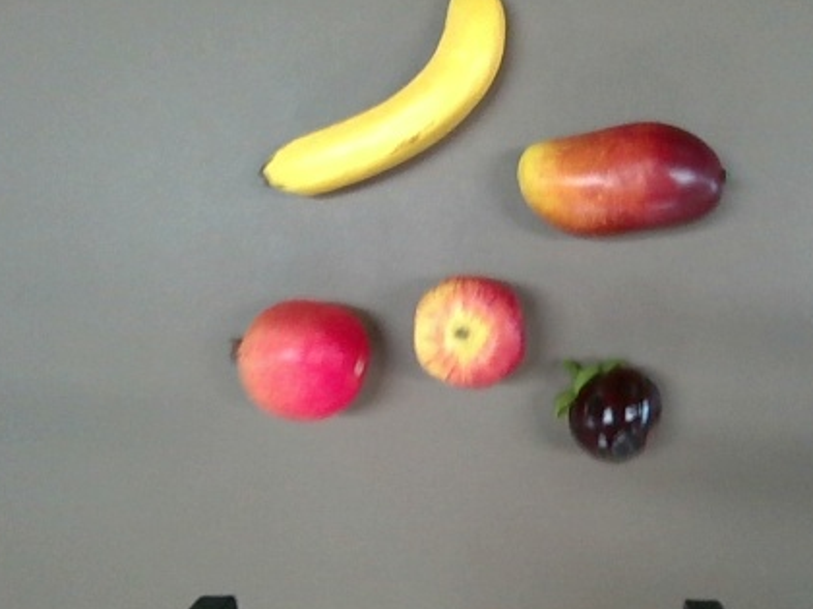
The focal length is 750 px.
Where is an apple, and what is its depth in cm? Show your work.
Location: (469, 319)
Endpoints: (415, 331), (525, 331)
Apparent span = 525 - 415 = 110 px
Physical span ≈ 6.5 cm
Depth = focal length × physical span / apparent span = 750 × 6.5 / 110 = 44.3 cm
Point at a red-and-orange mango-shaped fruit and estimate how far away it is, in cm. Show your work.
Location: (632, 174)
Endpoints: (524, 193), (721, 164)
Apparent span = √((721 - 524)² + (193 - 164)²) = 199 px
Physical span ≈ 11.6 cm
Depth = focal length × physical span / apparent span = 750 × 11.6 / 199 = 43.7 cm
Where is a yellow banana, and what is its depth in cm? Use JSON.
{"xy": [382, 136], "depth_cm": 45.4}
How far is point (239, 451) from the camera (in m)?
0.527
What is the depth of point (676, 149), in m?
0.427
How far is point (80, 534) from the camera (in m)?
0.544
